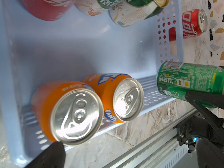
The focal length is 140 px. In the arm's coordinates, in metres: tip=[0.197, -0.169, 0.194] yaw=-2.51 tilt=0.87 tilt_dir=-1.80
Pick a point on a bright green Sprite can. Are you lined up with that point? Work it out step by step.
Bright green Sprite can: pixel (191, 80)
Spot straight below the gripper: (88, 123)
Offset right in the picture ≈ 0.150 m
Offset up in the picture ≈ 0.040 m
Picture right, in the arm's axes = (cos(yaw), sin(yaw)) = (cos(-2.51), sin(-2.51)) = (-0.807, -0.590)
Picture up, in the arm's axes = (-sin(yaw), cos(yaw)) = (0.590, -0.807)
Move = offset right × picture right + offset up × picture up = 0.150 × (-0.807, -0.590) + 0.040 × (0.590, -0.807) = (-0.097, -0.121) m
Target = tip + move = (0.197, -0.169) + (-0.097, -0.121) = (0.100, -0.290) m
Distance to move = √((-0.097)² + (-0.121)²) = 0.155 m
Lined up (within 0.02 m)? 0.155 ≥ 0.02, so no
